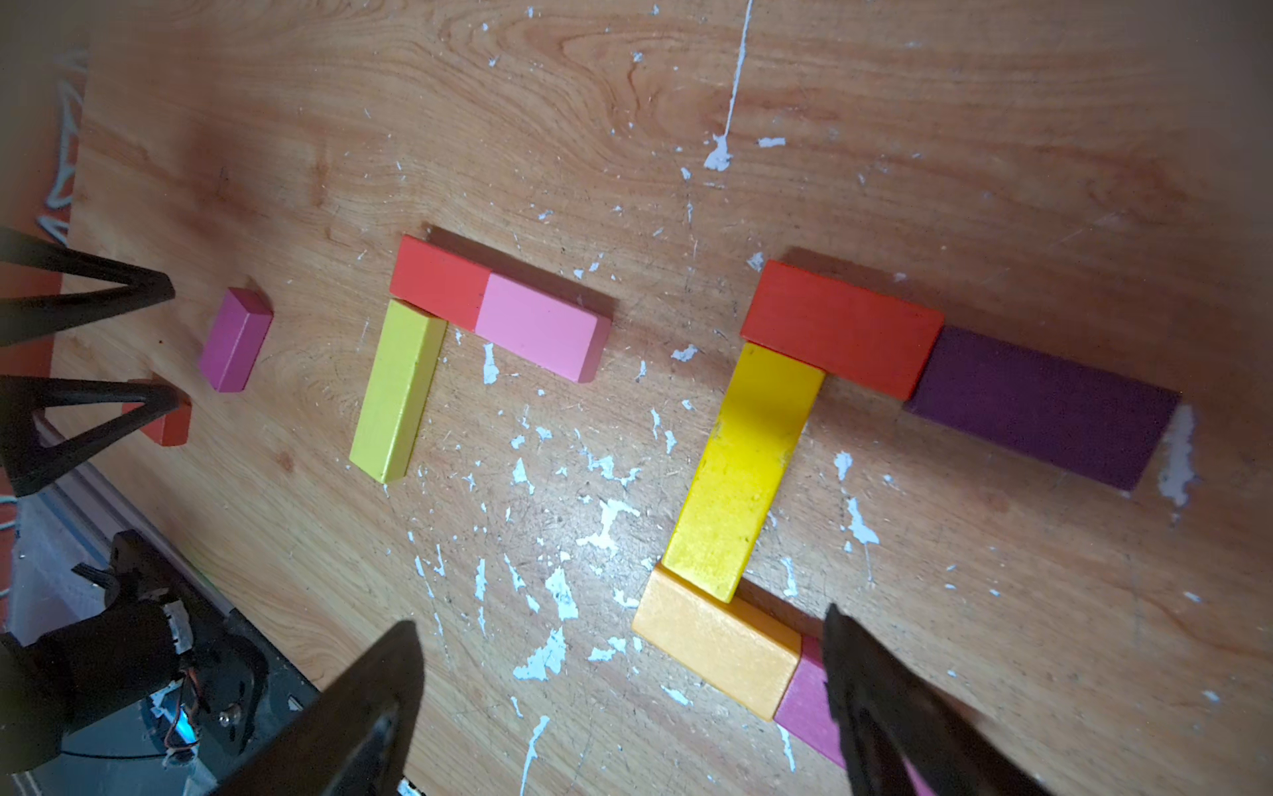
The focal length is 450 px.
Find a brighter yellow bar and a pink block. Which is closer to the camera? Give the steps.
Brighter yellow bar: pixel (771, 393), depth ≈ 16.4 cm
Pink block: pixel (528, 322), depth ≈ 20.2 cm
Comparison: 16.4 < 20.2
Closer: brighter yellow bar
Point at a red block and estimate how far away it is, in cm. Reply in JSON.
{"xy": [855, 333], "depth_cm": 15.3}
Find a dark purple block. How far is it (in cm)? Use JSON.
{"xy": [1085, 418], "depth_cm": 13.0}
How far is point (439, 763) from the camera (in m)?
0.248
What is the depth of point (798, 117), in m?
0.172
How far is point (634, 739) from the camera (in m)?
0.203
